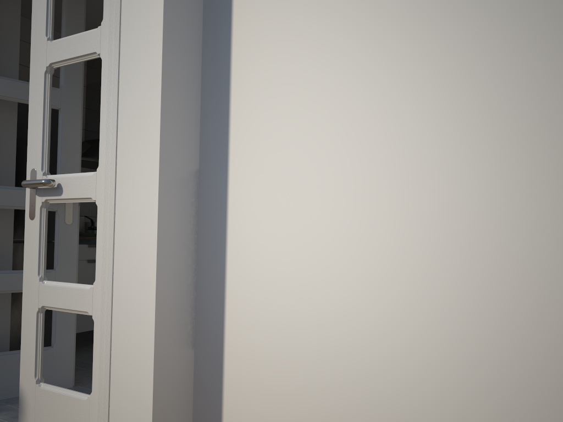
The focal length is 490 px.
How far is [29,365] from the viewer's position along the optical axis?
2039 millimetres

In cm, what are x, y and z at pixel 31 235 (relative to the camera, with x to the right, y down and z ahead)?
(-106, 2, 206)

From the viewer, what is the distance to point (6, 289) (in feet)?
8.30

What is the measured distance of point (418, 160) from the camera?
142 centimetres

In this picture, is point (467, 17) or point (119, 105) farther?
point (119, 105)

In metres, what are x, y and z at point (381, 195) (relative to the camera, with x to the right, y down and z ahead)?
(0.30, -0.10, 1.47)

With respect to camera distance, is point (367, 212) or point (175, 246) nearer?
point (367, 212)

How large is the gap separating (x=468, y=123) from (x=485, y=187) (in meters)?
0.19

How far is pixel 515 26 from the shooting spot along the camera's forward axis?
4.28ft

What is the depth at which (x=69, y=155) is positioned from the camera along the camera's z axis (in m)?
2.73

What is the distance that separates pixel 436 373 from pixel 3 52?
2.71 metres

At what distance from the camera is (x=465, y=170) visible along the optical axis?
4.45ft

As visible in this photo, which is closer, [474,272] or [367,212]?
[474,272]

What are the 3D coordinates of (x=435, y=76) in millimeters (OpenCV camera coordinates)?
(444, -444, 1403)

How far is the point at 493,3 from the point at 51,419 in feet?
7.02

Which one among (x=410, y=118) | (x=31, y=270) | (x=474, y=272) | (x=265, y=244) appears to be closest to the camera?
(x=474, y=272)

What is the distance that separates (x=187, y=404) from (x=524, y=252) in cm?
124

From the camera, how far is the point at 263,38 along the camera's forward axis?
1698 millimetres

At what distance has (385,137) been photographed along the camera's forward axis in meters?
1.47

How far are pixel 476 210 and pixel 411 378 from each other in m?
0.51

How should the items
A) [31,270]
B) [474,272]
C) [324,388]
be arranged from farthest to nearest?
[31,270] > [324,388] > [474,272]

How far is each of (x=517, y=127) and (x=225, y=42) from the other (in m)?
1.05

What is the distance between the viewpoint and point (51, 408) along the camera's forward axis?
196 centimetres
